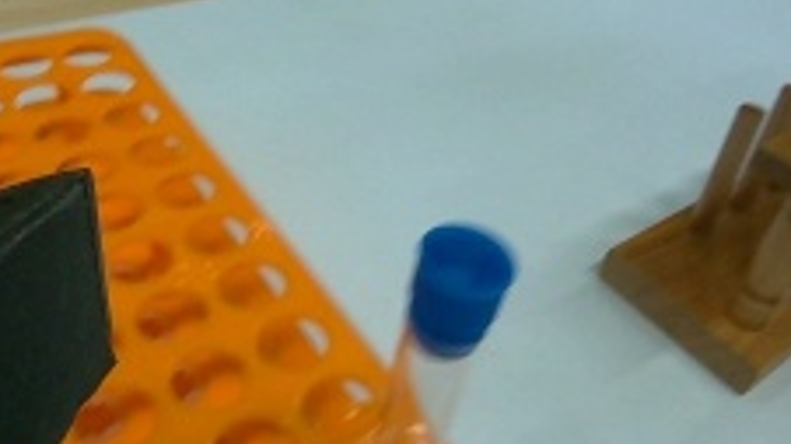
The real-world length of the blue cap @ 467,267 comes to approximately 2.2 cm.
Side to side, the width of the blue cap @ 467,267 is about 1.4 cm.
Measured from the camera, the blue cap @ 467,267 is 12.3 cm away.
